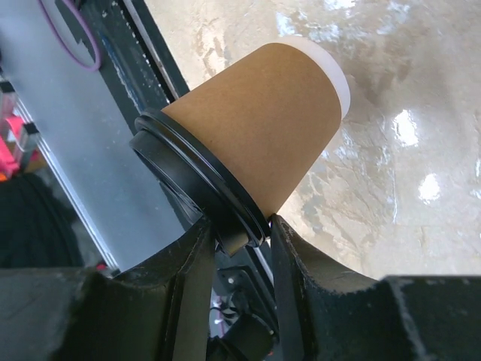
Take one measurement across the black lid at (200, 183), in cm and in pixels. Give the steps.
Real size ~ 8.1 cm
Edges: (139, 116), (258, 245)
Size in pixels = sqrt((258 - 139)**2 + (245 - 116)**2) = 176 px
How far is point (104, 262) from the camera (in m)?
0.827
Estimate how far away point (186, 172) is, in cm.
12.3
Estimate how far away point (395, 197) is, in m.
0.242
